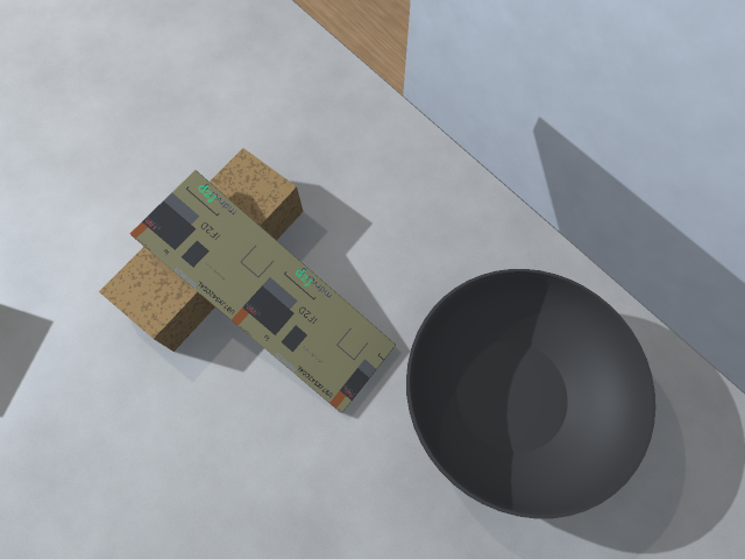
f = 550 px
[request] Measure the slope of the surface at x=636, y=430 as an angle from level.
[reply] Approximately 77°
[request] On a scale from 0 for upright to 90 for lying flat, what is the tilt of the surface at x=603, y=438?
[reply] Approximately 47°
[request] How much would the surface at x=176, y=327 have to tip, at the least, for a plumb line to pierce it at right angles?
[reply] Approximately 90°
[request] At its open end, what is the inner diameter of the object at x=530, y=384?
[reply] Approximately 12.9 cm
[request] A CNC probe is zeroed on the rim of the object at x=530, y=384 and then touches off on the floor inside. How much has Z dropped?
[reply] Approximately 4.1 cm
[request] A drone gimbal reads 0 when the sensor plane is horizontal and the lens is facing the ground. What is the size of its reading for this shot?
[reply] Approximately 20°
